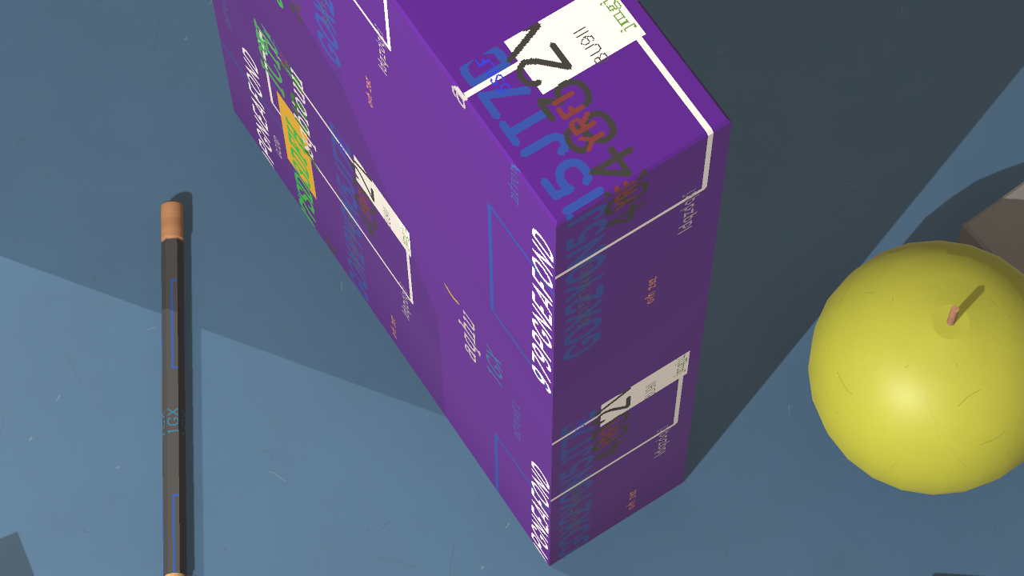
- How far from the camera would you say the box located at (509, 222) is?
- I'd estimate 78.6 cm.
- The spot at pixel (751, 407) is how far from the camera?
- About 100.8 cm from the camera.
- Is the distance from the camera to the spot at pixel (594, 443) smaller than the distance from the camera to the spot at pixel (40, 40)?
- yes
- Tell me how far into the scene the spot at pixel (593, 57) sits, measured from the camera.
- Approximately 76.4 cm.
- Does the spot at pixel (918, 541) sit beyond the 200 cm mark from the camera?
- no
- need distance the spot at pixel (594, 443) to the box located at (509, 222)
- Roughly 13.9 cm in a straight line.
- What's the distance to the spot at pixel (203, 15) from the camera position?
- It's 106.8 cm away.
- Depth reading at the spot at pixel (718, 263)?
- 102.9 cm, roughly.
